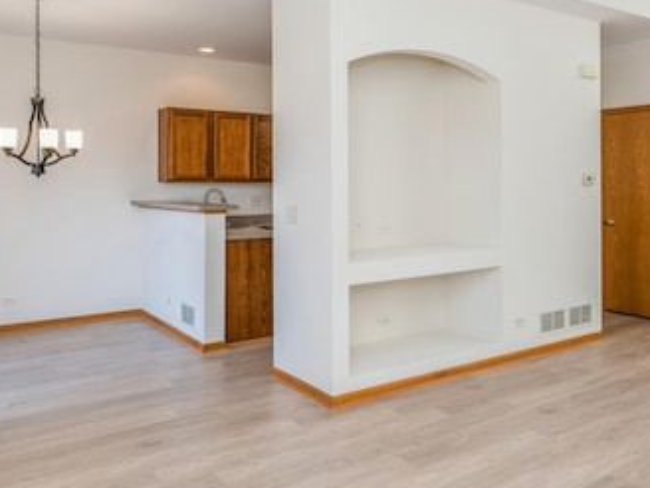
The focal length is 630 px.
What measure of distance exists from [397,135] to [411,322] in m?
1.57

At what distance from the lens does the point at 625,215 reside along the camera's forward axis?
6.29 metres

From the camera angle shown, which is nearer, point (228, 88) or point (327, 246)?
point (327, 246)

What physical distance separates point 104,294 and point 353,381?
3682 millimetres

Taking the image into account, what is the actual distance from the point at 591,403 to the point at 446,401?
36.4 inches

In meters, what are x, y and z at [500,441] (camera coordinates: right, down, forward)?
(0.98, 1.08, 3.51)

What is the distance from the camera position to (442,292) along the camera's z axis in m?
5.39

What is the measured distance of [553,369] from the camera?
185 inches

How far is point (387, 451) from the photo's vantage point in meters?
3.46

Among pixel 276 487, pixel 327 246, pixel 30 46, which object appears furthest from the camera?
pixel 30 46

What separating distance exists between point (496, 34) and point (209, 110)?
141 inches

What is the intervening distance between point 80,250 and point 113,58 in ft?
6.69

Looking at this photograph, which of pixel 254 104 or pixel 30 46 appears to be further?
pixel 254 104

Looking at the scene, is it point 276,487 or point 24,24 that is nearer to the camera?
point 276,487

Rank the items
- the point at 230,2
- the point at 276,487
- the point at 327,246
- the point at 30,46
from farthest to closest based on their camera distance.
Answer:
the point at 30,46 > the point at 230,2 > the point at 327,246 > the point at 276,487

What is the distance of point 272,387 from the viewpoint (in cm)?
458

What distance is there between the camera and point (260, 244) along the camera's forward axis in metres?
5.77

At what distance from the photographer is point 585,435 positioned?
139 inches

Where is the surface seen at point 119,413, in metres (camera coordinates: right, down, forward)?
(-1.26, 1.04, 4.24)

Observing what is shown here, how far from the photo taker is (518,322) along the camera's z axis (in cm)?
504

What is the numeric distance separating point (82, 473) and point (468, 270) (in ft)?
9.50

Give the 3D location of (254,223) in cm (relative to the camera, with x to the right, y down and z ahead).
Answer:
(-74, -25, 702)

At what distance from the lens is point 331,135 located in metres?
3.99
